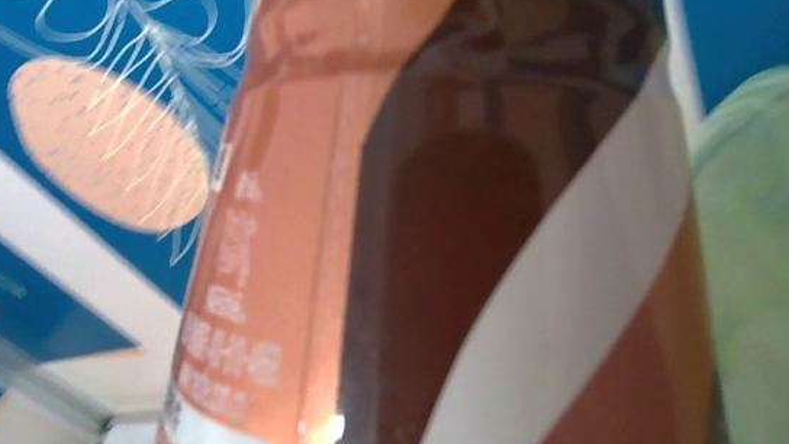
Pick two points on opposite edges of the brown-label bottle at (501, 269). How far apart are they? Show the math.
True span ≈ 5.6 cm
Edge pixels: (196, 269), (701, 269)
Apparent span = 701 - 196 = 505 px
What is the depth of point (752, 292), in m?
0.283
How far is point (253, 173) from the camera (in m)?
0.060
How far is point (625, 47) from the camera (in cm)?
6.0
